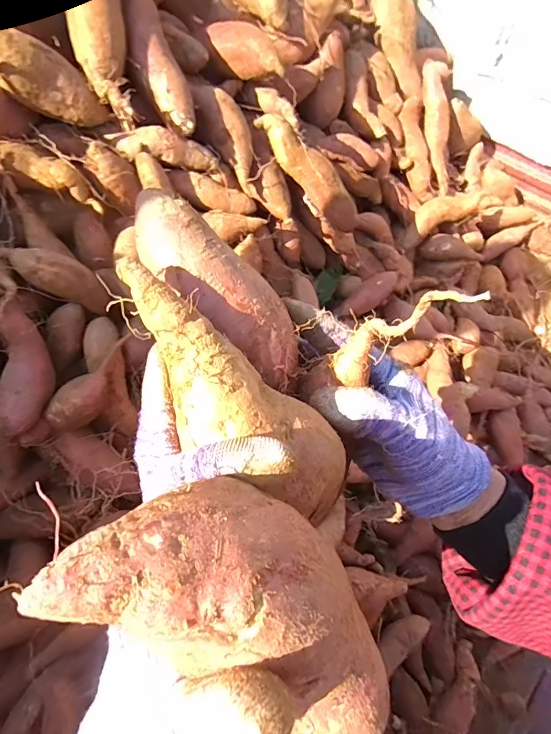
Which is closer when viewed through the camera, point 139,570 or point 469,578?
point 139,570

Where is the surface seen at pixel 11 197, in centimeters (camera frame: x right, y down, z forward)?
(-26.9, -17.3, 40.8)

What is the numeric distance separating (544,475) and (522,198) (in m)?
0.817

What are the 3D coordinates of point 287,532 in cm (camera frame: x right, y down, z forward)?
(0.3, 4.9, 11.7)

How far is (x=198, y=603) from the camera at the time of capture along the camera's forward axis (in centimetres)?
9.4

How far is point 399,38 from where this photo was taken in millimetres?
661

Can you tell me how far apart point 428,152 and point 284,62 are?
0.299 metres

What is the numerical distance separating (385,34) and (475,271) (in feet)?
1.421

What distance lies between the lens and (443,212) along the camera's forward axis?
69.2 centimetres

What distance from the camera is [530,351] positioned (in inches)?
27.85

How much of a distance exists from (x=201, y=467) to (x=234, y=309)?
8.3 centimetres

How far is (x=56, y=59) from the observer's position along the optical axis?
1.269 feet

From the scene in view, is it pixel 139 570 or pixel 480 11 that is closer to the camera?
pixel 139 570

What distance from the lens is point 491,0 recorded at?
2.233 ft

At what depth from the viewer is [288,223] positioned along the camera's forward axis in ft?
1.739

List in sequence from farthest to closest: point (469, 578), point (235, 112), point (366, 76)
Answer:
point (366, 76) → point (235, 112) → point (469, 578)

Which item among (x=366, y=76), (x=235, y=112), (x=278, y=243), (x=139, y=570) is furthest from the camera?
(x=366, y=76)

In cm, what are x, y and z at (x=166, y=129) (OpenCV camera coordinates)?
(-12.2, -26.7, 44.8)

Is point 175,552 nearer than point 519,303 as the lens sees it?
Yes

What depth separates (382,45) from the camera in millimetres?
674

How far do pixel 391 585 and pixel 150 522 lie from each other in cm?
42.0

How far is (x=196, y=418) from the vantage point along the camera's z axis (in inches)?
6.19

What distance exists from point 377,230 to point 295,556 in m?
0.627
